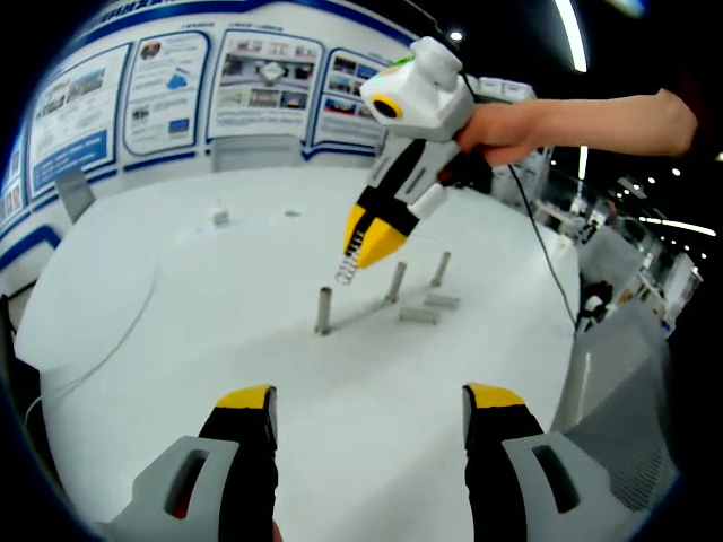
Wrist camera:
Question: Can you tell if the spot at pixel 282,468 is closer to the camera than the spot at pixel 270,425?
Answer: nope

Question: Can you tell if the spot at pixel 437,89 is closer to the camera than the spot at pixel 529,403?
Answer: yep

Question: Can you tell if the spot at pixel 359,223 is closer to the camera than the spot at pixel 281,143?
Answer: yep

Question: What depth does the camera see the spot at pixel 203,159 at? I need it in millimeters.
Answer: 1489 mm

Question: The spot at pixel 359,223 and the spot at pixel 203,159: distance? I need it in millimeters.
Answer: 2073 mm

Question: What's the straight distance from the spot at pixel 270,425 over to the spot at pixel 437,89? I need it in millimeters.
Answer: 221 mm

